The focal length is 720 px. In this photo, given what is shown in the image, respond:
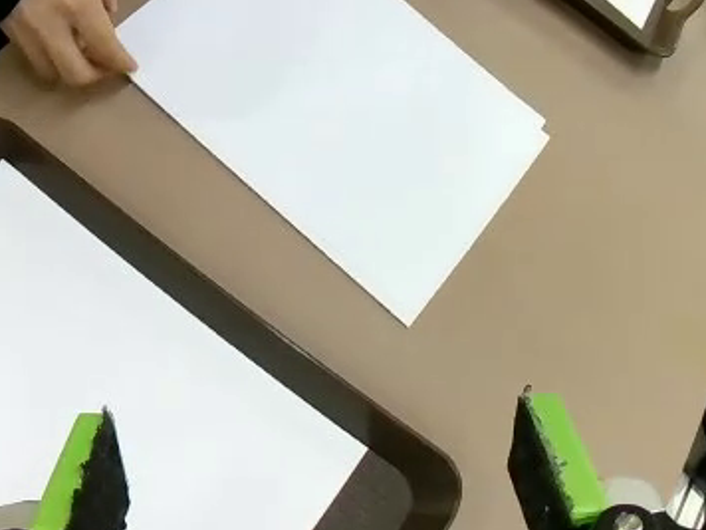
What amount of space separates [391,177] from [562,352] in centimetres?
17.8

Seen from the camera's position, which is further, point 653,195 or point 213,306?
point 653,195

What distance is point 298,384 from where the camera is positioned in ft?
1.433

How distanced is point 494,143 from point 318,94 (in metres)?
0.144

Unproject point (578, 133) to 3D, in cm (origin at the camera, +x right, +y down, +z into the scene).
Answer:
(19.2, -10.7, 58.1)

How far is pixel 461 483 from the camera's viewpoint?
425 mm

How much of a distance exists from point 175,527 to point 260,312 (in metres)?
0.143

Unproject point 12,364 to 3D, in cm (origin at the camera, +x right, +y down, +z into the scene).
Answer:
(-19.7, 6.1, 38.5)

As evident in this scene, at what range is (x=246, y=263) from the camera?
1.495 feet

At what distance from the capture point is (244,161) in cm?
47.6

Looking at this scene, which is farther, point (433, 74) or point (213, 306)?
point (433, 74)

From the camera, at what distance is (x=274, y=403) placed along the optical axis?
0.429 m

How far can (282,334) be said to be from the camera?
433 millimetres

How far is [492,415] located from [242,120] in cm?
26.6

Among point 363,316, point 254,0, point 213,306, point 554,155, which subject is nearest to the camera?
point 213,306

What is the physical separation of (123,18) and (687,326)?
0.508 m

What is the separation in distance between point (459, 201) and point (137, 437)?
27.8 cm

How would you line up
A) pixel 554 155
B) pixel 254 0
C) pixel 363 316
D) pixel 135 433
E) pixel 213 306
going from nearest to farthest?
pixel 135 433
pixel 213 306
pixel 363 316
pixel 254 0
pixel 554 155

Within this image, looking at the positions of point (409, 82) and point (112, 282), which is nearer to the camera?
point (112, 282)

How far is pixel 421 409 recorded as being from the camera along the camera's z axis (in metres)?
0.463

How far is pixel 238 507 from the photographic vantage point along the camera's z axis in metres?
0.404

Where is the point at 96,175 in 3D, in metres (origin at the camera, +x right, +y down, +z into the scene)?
(-0.165, -0.056, 0.440)

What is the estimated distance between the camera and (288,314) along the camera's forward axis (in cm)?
45.4
